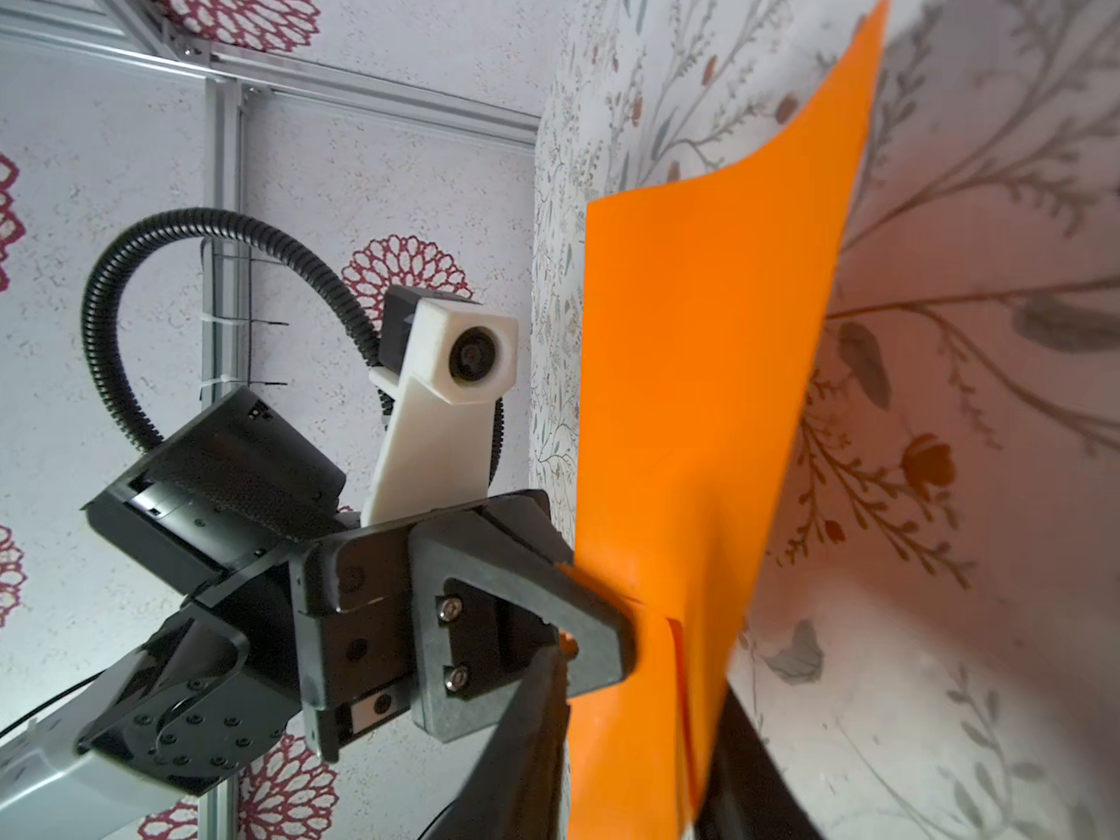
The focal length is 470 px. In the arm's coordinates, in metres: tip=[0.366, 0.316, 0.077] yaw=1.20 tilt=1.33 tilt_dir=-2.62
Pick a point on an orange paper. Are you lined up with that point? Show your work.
Orange paper: pixel (682, 404)
Spot straight below the gripper: (855, 648)
Offset right in the image ≈ -0.007 m
Offset up in the image ≈ 0.054 m
Image right, in the arm's axes = (cos(yaw), sin(yaw)) = (cos(1.20), sin(1.20)) = (0.362, 0.932)
Image up, in the arm's axes = (-sin(yaw), cos(yaw)) = (-0.932, 0.362)
Move = offset right × image right + offset up × image up = -0.007 × (0.362, 0.932) + 0.054 × (-0.932, 0.362) = (-0.053, 0.013) m
Target = tip + move = (0.366, 0.316) + (-0.053, 0.013) = (0.313, 0.329) m
Distance to move = √((-0.053)² + 0.013²) = 0.055 m
Lined up (within 0.02 m)? 0.055 ≥ 0.02, so no
